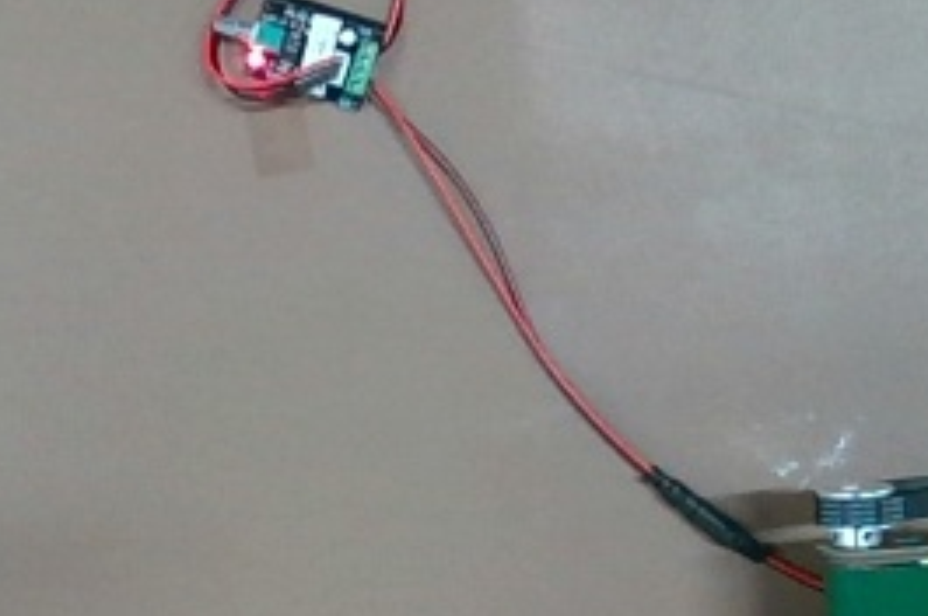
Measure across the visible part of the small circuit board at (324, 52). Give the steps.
Real size ≈ 4.9 cm
Edges: (253, 29), (373, 69)
Size in the image = √((373 − 253)² + (69 − 29)²) = 126 px
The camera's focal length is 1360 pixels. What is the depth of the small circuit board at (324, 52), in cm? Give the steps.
Distance = focal length × real size ÷ size in the image = 1360 × 4.9 ÷ 126 = 52.9 cm
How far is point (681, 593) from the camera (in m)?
0.560
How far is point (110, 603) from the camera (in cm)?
56.3
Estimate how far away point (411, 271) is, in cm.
54.7
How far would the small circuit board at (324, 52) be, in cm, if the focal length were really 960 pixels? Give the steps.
Distance = focal length × real size ÷ size in the image = 960 × 4.9 ÷ 126 = 37.3 cm
